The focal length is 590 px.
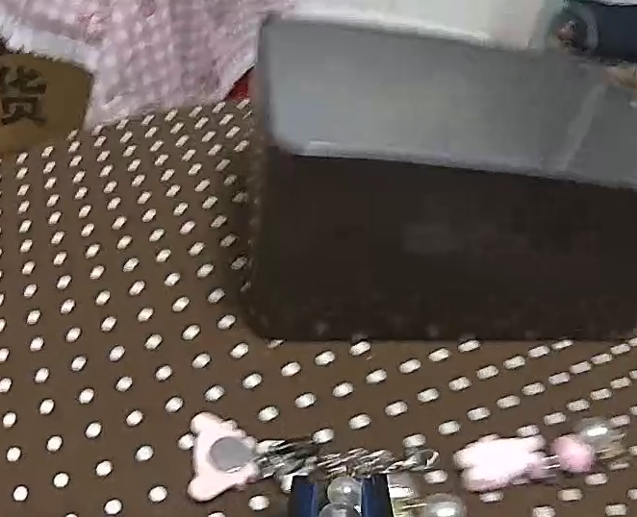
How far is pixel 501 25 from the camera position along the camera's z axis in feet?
4.780

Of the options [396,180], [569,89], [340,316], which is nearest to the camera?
[396,180]

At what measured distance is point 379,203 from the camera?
149 mm

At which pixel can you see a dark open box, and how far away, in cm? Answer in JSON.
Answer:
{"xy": [457, 201], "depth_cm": 15.1}

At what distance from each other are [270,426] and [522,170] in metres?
0.096

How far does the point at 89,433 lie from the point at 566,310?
0.153 metres

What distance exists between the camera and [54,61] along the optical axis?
786 millimetres

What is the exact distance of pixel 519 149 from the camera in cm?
15.3

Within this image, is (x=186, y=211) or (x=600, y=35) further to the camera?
(x=600, y=35)

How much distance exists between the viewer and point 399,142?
14.5 centimetres

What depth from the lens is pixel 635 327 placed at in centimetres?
21.0

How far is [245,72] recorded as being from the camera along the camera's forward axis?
3.738 ft

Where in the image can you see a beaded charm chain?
(341,458)

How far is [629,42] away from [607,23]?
0.067 metres

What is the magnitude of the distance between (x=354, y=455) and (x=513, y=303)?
70mm

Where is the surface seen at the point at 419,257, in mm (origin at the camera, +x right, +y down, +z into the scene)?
(28, -1, 163)

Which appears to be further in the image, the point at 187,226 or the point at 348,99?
the point at 187,226

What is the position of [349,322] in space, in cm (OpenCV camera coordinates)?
(0.9, 1.9, 17.9)

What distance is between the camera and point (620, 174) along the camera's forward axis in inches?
6.10
